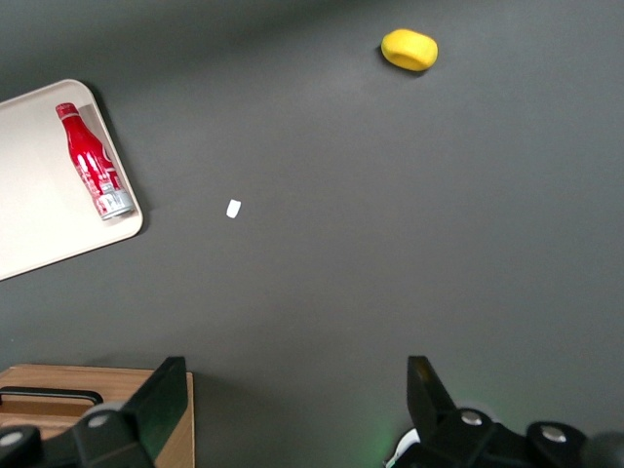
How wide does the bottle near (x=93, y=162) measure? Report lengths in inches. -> about 2.0 in
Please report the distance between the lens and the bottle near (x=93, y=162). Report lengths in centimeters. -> about 58.6 cm
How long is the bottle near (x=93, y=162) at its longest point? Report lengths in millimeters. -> about 191 mm
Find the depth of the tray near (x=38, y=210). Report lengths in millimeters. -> about 642 mm
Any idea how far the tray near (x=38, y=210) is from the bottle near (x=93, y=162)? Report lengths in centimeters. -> about 15.8 cm
